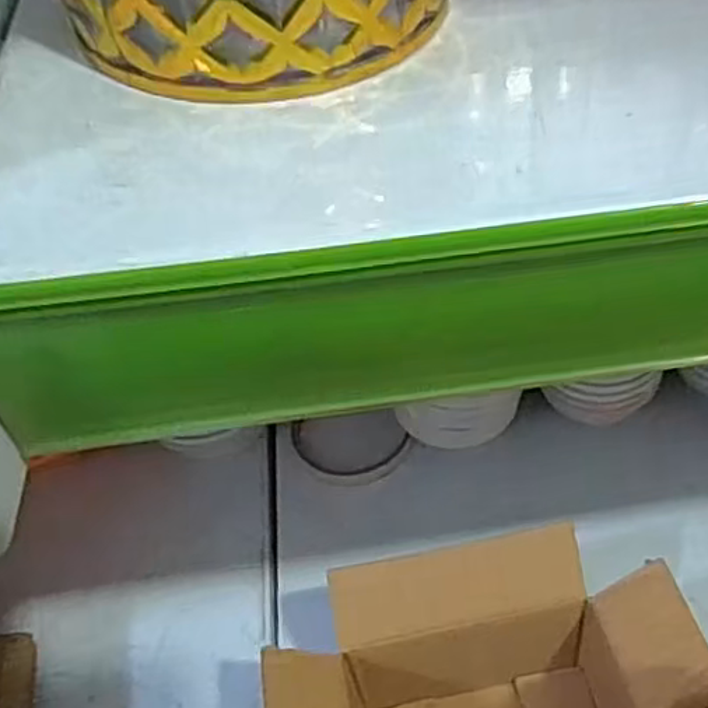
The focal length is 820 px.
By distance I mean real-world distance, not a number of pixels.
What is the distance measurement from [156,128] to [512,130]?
82mm

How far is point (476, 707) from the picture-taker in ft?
1.443

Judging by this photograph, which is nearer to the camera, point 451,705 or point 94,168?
point 94,168

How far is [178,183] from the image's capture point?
189mm

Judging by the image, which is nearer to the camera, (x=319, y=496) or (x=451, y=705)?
(x=451, y=705)

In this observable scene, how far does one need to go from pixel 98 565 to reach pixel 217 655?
0.108m

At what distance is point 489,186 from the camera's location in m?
0.179

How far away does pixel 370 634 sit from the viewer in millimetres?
392

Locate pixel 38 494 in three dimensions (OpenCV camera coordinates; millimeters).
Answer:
(-191, 89, 537)

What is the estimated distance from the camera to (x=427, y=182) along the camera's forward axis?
0.182 metres

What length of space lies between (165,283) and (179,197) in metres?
0.022

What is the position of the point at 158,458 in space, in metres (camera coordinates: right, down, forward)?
(-0.124, 0.070, 0.557)

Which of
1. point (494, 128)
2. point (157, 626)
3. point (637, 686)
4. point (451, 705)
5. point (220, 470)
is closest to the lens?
point (494, 128)

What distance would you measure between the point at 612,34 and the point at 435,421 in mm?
360

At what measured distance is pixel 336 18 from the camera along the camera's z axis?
0.646 ft

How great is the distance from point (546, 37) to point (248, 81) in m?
0.079

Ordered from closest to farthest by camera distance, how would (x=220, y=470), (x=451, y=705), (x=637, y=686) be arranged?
(x=637, y=686)
(x=451, y=705)
(x=220, y=470)

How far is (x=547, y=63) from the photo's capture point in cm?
20.9

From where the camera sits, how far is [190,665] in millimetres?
488

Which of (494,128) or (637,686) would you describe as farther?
(637,686)

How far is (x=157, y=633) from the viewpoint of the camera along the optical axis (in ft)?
1.666

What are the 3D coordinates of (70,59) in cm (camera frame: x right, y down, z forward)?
(-6.9, -7.3, 22.8)

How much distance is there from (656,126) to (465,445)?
0.383 meters
